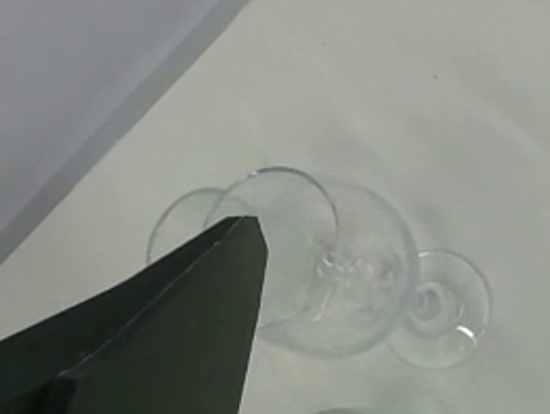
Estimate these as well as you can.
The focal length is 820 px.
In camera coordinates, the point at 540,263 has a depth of 45.4 cm.
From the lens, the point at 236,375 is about 14.1 cm away.
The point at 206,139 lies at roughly 59.4 cm from the camera.
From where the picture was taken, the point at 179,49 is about 63.0 cm away.
